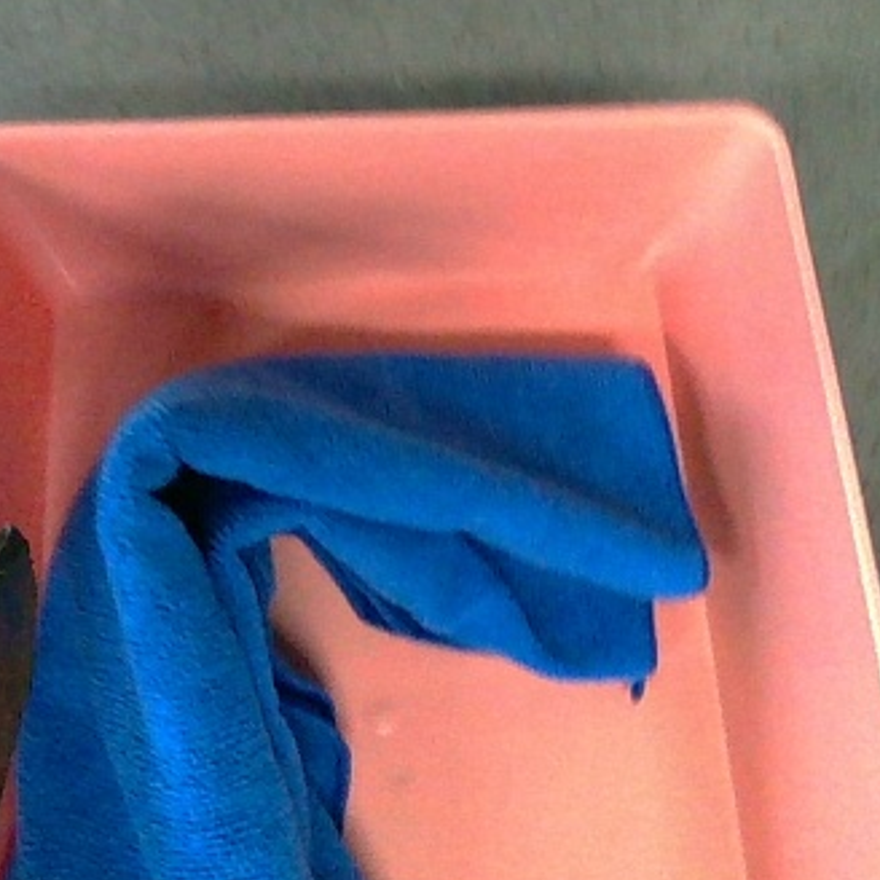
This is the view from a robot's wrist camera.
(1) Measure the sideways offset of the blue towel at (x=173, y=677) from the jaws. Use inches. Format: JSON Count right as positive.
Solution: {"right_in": -2.4}
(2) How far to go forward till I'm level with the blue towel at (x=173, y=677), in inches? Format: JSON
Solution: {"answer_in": 4.4}
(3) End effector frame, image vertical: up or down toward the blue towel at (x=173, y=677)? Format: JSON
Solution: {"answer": "down"}
